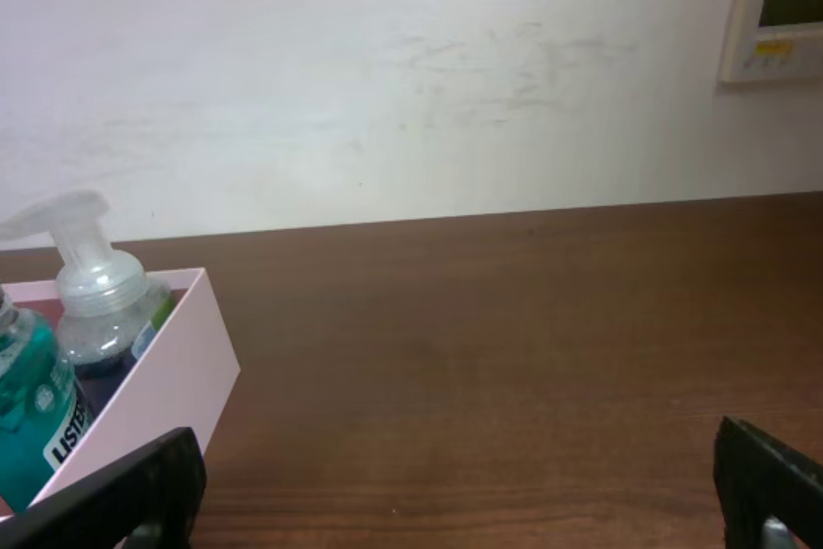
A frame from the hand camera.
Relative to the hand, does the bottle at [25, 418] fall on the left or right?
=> left
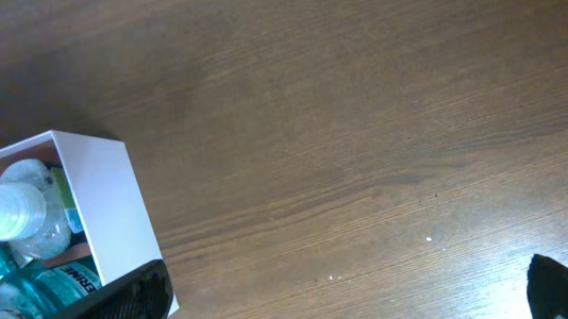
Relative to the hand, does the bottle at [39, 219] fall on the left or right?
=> left
